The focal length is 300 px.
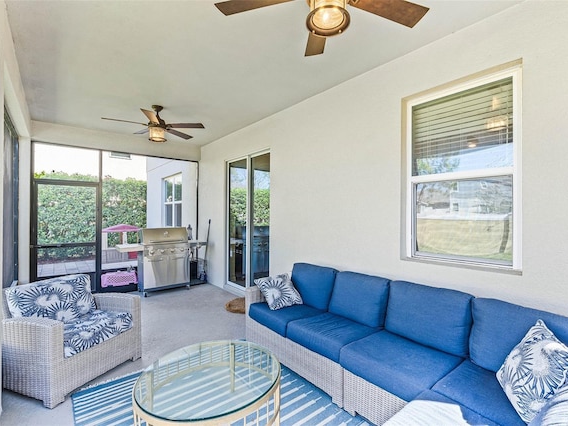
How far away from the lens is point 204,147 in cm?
645

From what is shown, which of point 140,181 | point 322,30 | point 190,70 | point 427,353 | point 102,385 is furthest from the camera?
point 140,181

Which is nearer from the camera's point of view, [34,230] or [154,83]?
[154,83]

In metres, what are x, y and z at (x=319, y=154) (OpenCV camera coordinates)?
(0.44, -0.72, 3.63)

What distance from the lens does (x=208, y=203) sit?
20.6 feet

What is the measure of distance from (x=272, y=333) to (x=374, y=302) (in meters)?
1.02

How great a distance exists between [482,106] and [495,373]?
196 cm

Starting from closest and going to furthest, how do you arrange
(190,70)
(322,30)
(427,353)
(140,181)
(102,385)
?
(322,30), (427,353), (102,385), (190,70), (140,181)

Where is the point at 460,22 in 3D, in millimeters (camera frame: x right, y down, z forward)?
(1361, -1465, 2234)

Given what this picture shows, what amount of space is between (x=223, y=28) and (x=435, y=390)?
2.90 metres

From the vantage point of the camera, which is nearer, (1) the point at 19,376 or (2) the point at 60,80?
(1) the point at 19,376

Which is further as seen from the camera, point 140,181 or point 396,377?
point 140,181

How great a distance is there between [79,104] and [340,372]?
4.56 metres

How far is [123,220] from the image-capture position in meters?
5.89

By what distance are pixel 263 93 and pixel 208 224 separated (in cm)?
340

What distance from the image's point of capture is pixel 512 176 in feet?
7.02

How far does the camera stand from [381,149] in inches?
114

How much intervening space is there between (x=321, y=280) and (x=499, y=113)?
2.13 m

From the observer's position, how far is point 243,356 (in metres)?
2.22

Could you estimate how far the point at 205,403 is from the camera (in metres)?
1.69

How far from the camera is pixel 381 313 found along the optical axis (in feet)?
8.28

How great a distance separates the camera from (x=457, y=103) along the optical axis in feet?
8.21

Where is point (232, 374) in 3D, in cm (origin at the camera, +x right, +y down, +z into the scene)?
(-35, 111, 203)
